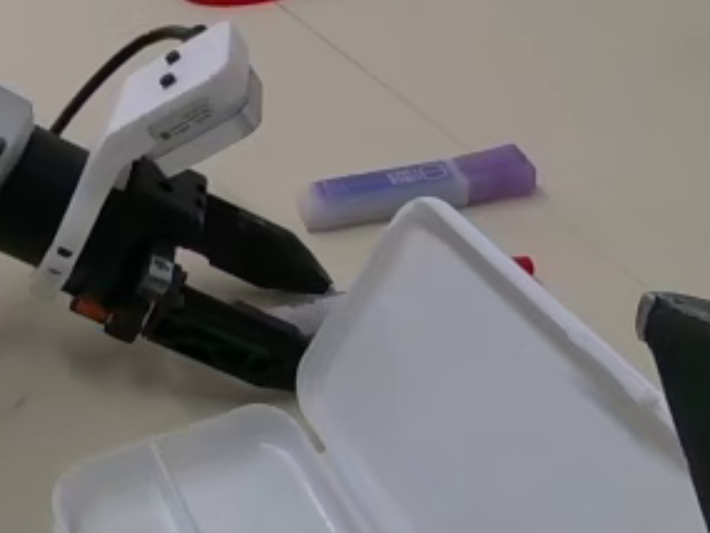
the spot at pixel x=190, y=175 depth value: 36.6 cm
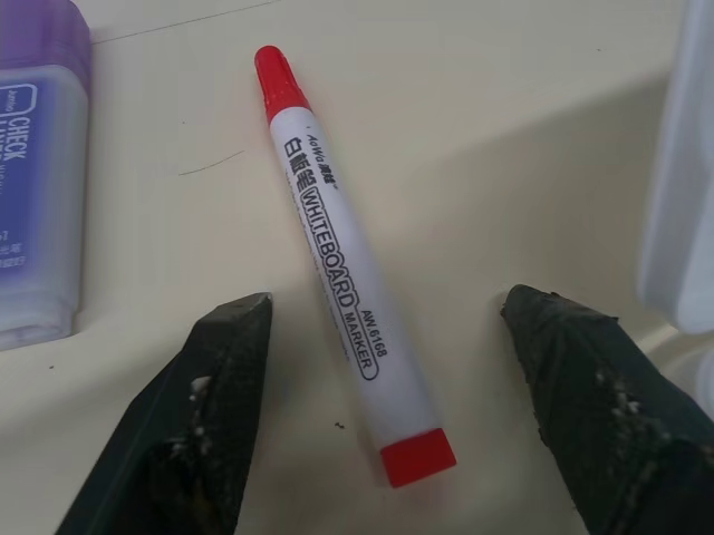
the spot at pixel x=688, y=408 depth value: 5.9 cm
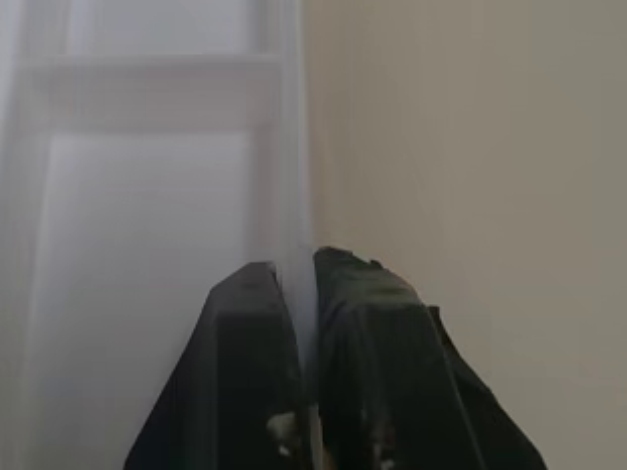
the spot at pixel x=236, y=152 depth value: 12.9 cm
